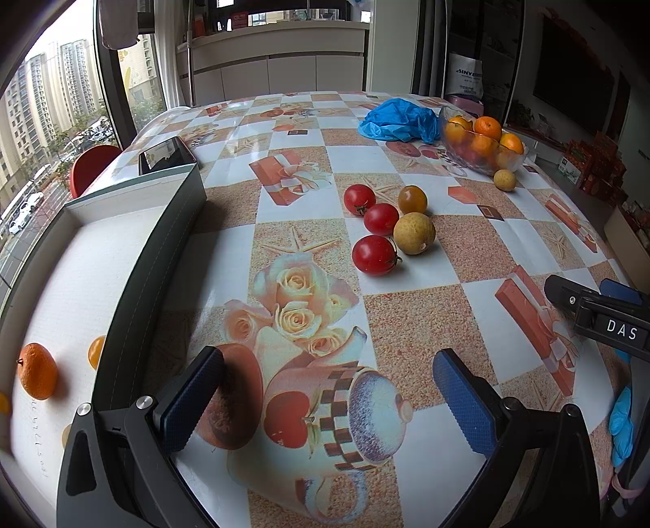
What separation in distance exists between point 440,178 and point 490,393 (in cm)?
21.7

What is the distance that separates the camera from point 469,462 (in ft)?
0.259

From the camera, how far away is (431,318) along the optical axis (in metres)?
0.128

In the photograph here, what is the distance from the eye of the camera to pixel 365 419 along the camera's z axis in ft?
0.318

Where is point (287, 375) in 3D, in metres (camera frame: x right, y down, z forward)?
(-0.019, 0.045, 0.110)

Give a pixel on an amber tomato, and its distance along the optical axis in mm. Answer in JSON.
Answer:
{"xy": [412, 199], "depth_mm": 167}

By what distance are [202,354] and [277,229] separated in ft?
0.331

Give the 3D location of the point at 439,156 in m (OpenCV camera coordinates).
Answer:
(0.136, -0.149, 0.259)

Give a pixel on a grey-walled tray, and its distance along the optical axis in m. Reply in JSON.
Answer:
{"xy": [154, 260], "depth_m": 0.119}

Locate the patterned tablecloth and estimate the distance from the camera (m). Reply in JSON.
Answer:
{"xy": [309, 284], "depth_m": 0.141}

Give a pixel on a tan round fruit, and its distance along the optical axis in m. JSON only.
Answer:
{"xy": [414, 234], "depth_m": 0.139}

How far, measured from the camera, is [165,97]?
3.358 ft

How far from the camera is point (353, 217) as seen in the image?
0.583 feet

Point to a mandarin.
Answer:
[37,377]

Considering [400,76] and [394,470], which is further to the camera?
[400,76]

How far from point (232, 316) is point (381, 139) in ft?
0.881

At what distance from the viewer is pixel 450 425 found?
0.092 m

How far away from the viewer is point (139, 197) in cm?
18.1

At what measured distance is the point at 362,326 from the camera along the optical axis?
12.6 cm

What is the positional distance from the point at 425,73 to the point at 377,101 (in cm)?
115.4

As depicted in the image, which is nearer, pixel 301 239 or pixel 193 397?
pixel 193 397

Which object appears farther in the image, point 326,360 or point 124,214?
point 124,214
